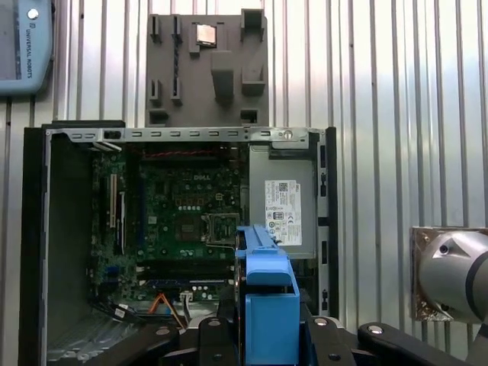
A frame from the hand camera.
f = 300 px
- Determine whether the small silver chip near (206, 32) is narrower than 0.5 inches.
= No
- Tell me the distance from the viewpoint to the small silver chip near (206, 32). Answer in inches. Just the number.
= 20.3
